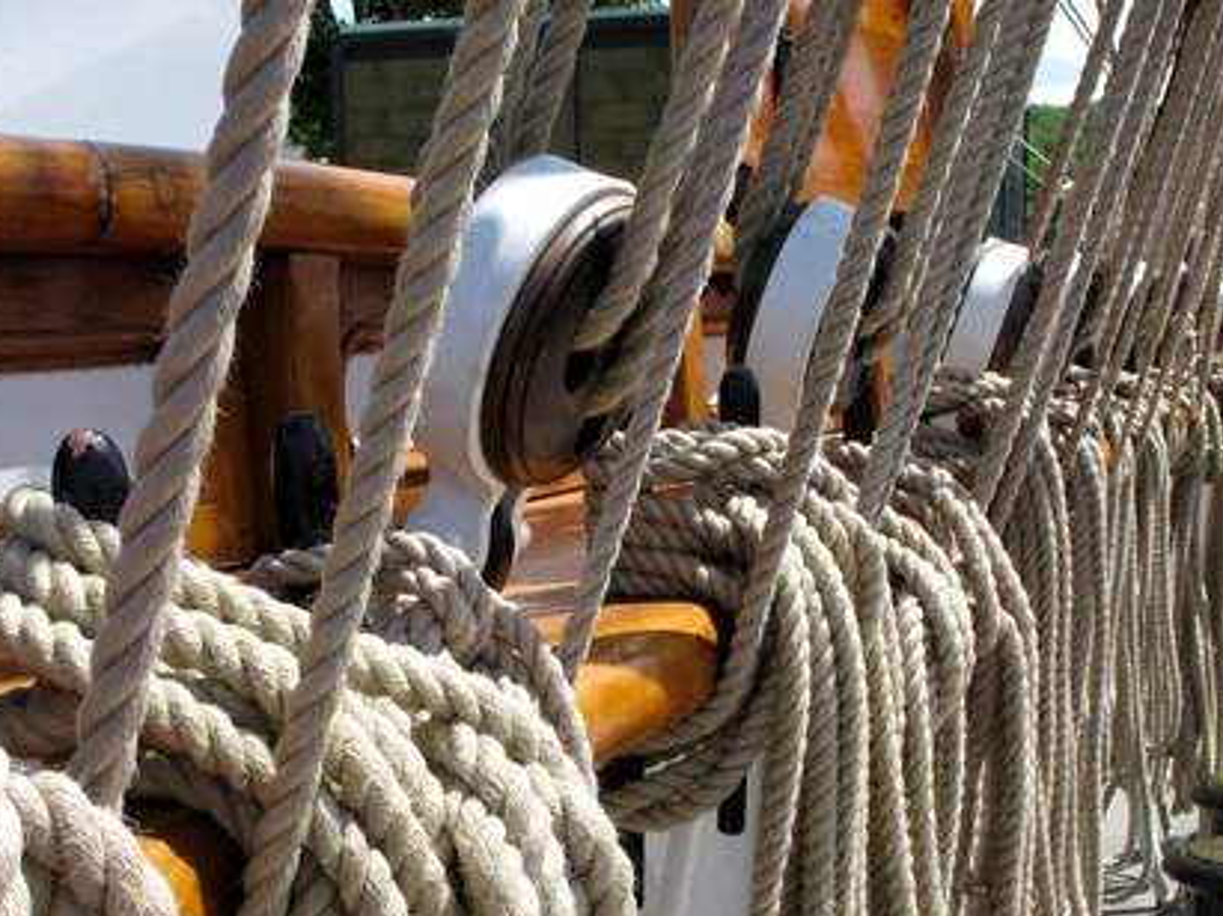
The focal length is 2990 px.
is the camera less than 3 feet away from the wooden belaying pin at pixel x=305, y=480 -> No.
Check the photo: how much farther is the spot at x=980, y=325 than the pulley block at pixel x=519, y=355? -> I'd say 4.2 feet.
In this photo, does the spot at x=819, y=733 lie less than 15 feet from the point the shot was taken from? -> Yes.
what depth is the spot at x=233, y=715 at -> I'd estimate 5.6 feet.
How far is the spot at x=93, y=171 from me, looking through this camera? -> About 7.9 feet from the camera.
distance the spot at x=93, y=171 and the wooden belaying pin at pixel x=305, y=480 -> That's roughly 1.8 feet.
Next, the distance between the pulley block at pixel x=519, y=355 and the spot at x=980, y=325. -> 4.6 feet or so.
